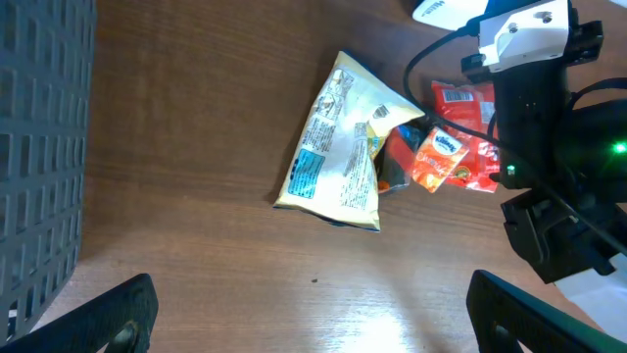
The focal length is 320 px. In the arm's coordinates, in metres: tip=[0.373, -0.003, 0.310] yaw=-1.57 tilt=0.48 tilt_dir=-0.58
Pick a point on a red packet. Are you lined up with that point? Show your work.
Red packet: at (471, 144)
Spot straight below the gripper: (245, 187)
Error right in the image ≈ 0.313 m
Error up in the image ≈ 0.059 m
Image right, in the arm's axes = (cos(yaw), sin(yaw)) = (cos(-1.57), sin(-1.57)) = (0.001, -1.000)
Image up, in the arm's axes = (-sin(yaw), cos(yaw)) = (1.000, 0.001)
Move = error right × image right + error up × image up = 0.313 × (0.001, -1.000) + 0.059 × (1.000, 0.001) = (0.059, -0.313) m
Target = tip + move = (0.373, -0.003) + (0.059, -0.313) = (0.432, -0.316) m
Distance to move = √(0.059² + (-0.313)²) = 0.319 m
Lined up (within 0.02 m)? 0.319 ≥ 0.02, so no
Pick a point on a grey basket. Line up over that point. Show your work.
Grey basket: at (40, 147)
Spot straight below the gripper: (245, 187)
Error right in the image ≈ -0.153 m
Error up in the image ≈ 0.045 m
Image right, in the arm's axes = (cos(yaw), sin(yaw)) = (cos(-1.57), sin(-1.57)) = (0.001, -1.000)
Image up, in the arm's axes = (-sin(yaw), cos(yaw)) = (1.000, 0.001)
Move = error right × image right + error up × image up = -0.153 × (0.001, -1.000) + 0.045 × (1.000, 0.001) = (0.045, 0.153) m
Target = tip + move = (0.373, -0.003) + (0.045, 0.153) = (0.418, 0.150) m
Distance to move = √(0.045² + 0.153²) = 0.159 m
Lined up before the move (within 0.02 m)? 0.159 ≥ 0.02, so no
